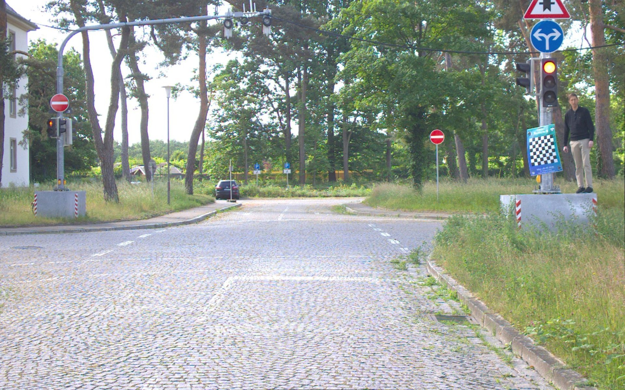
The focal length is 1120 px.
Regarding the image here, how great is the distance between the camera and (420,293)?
15125 millimetres

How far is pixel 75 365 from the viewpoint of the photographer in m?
9.09

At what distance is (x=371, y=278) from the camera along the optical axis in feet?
55.3

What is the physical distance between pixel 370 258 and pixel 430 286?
4437 mm

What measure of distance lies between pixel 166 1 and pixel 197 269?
2501 cm

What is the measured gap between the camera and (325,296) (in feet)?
46.6

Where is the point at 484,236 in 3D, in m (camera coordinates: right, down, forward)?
(2.63, 0.68, 16.86)

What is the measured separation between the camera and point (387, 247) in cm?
2359

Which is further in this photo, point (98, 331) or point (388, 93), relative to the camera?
point (388, 93)

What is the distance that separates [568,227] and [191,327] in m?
8.42

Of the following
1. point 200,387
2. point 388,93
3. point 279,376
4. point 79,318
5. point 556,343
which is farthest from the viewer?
point 388,93

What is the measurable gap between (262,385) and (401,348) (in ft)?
7.64

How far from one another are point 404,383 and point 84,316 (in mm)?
5217

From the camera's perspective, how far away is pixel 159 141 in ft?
238

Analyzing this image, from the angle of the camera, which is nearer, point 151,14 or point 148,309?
point 148,309

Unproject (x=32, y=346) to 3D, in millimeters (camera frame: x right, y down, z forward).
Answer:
(-2583, 1434, 10352)

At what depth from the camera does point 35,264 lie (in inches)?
824

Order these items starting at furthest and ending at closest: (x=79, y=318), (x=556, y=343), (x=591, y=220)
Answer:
(x=591, y=220) > (x=79, y=318) > (x=556, y=343)

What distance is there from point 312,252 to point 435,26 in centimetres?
2929

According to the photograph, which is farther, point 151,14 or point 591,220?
point 151,14

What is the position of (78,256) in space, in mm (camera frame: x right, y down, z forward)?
(-4553, 1286, 21880)

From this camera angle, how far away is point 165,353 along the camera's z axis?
9.57 meters

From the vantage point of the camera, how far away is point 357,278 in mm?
16808
